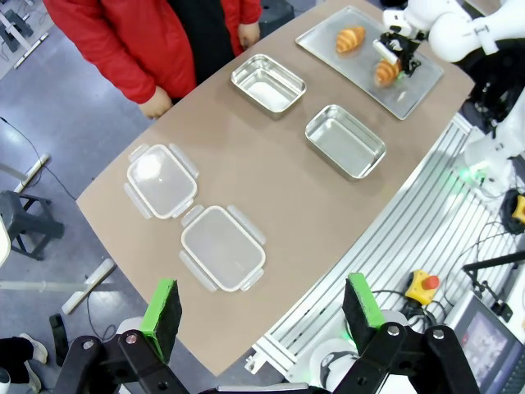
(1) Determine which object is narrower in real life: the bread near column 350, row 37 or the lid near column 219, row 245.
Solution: The bread
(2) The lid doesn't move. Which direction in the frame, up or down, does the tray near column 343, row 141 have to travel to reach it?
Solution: Down
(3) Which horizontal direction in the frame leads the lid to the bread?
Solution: Right
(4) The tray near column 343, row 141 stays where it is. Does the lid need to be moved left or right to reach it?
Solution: Right
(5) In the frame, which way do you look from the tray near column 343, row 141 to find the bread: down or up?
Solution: Up
